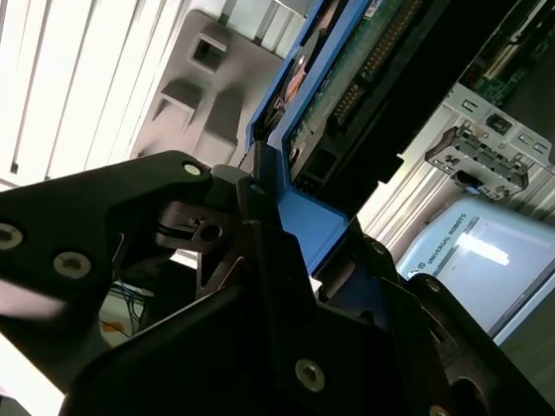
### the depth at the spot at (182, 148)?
~45.4cm

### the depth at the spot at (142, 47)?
~40.6cm

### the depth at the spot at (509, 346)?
~194.3cm

